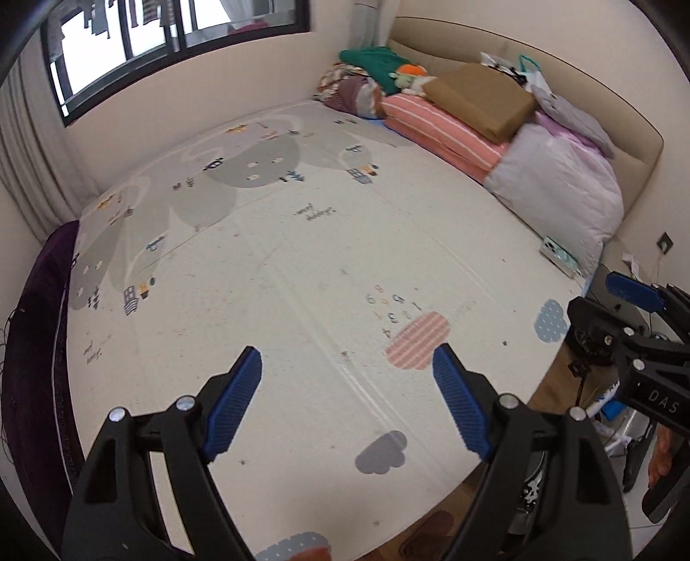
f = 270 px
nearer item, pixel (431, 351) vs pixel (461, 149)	pixel (431, 351)
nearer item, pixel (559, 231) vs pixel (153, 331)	pixel (153, 331)
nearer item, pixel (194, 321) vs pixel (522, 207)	pixel (194, 321)
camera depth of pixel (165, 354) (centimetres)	48.4
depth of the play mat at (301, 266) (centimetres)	62.6
